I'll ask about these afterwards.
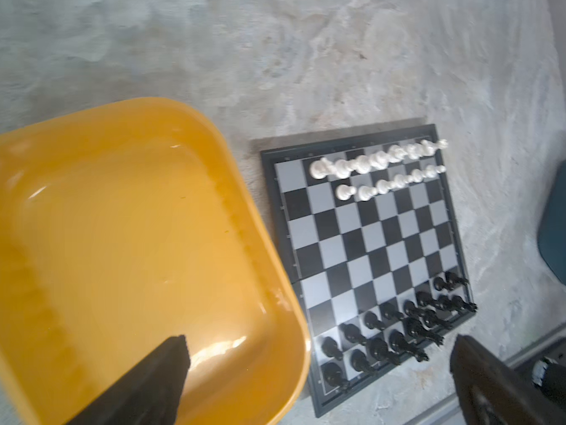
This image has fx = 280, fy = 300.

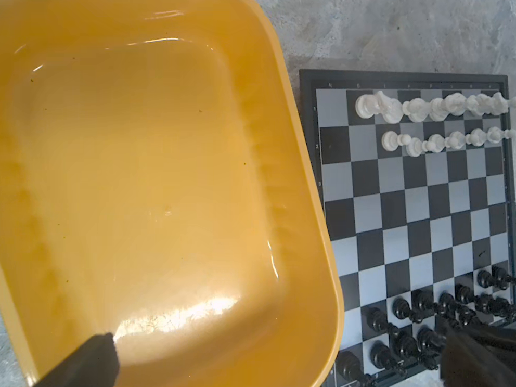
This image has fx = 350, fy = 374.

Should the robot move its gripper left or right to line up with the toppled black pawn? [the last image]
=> Right.
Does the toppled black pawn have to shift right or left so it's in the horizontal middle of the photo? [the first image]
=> Left.
